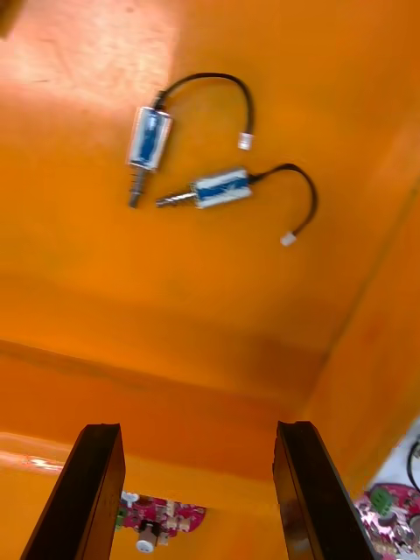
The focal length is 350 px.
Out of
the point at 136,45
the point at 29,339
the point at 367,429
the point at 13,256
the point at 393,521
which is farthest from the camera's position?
the point at 393,521

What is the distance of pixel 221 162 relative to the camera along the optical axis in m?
0.193

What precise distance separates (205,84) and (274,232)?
3.57 inches

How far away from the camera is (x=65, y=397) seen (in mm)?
216

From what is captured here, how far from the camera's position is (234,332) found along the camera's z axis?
0.237m

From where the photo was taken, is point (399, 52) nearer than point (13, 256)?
Yes

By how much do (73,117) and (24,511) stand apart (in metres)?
0.333

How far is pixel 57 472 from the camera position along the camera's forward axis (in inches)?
7.66

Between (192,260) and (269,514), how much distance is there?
165mm

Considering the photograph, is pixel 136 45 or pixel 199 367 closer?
pixel 136 45

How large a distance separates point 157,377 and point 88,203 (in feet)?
0.429

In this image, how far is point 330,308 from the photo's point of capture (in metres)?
0.230

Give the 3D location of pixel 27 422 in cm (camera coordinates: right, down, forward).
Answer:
(-9.8, 8.5, 19.3)

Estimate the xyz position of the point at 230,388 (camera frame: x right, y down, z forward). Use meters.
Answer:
(0.021, 0.087, 0.255)

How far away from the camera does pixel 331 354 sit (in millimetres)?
244

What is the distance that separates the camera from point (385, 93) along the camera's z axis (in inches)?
7.14

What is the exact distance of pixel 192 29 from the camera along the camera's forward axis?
169mm

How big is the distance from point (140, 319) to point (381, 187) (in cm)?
17.1

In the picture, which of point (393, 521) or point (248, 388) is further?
point (393, 521)

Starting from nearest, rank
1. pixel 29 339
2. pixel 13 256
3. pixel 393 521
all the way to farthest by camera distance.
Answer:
1. pixel 13 256
2. pixel 29 339
3. pixel 393 521

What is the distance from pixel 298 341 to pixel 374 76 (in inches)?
6.50

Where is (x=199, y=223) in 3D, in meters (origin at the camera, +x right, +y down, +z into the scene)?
(-0.001, -0.029, 0.207)

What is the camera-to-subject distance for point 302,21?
0.168 meters
